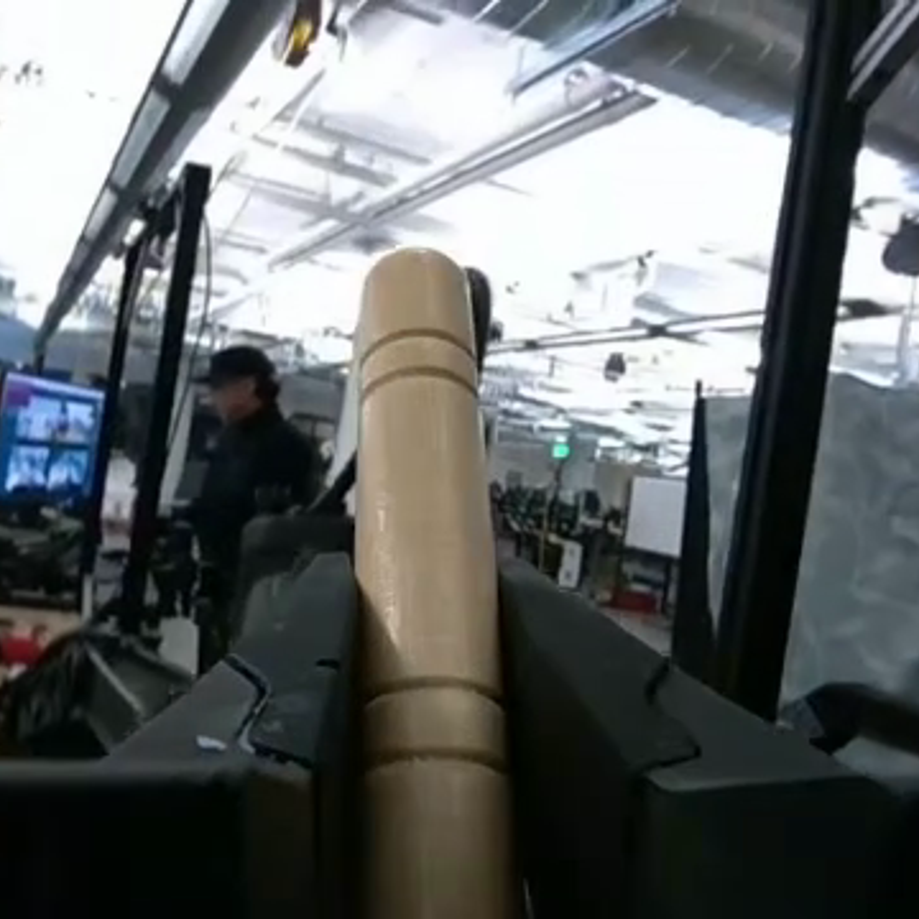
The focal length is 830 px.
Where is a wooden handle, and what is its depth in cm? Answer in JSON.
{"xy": [432, 713], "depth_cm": 8.5}
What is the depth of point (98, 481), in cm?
284.5
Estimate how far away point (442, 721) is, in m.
0.08
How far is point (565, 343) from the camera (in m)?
4.97
